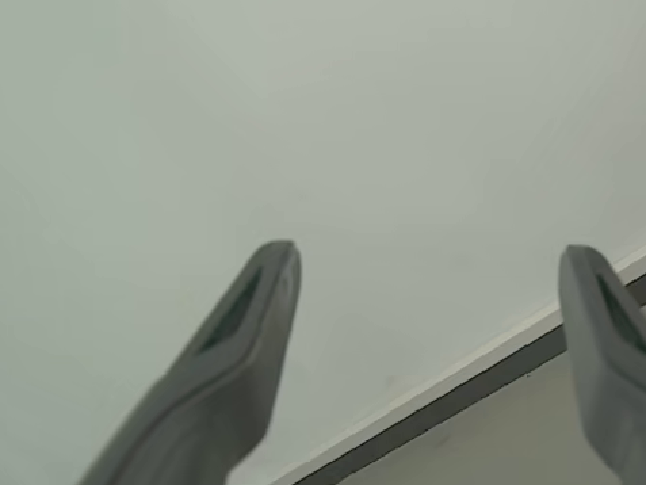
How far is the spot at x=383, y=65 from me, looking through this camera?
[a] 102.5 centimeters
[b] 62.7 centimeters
[b]
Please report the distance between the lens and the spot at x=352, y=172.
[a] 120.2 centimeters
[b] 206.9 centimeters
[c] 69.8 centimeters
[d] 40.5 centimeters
[c]
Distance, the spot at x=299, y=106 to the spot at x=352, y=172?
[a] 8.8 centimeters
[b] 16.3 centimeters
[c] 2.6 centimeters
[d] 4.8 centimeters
[a]
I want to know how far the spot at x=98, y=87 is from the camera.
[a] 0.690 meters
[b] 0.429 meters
[a]
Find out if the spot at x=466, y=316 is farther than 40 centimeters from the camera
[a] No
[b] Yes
[b]
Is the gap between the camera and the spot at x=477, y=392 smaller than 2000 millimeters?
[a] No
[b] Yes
[b]
